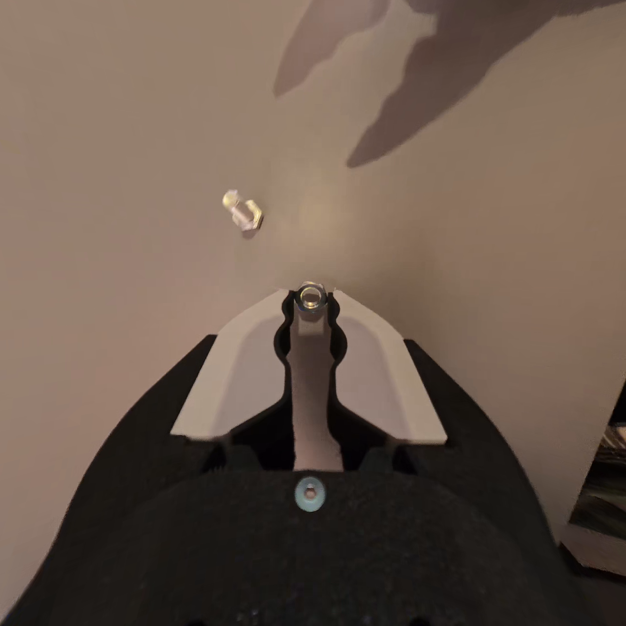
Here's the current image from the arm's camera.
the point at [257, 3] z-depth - 6.1 in
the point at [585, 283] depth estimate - 6.8 in
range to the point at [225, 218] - 6.7 in
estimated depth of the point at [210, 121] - 6.4 in
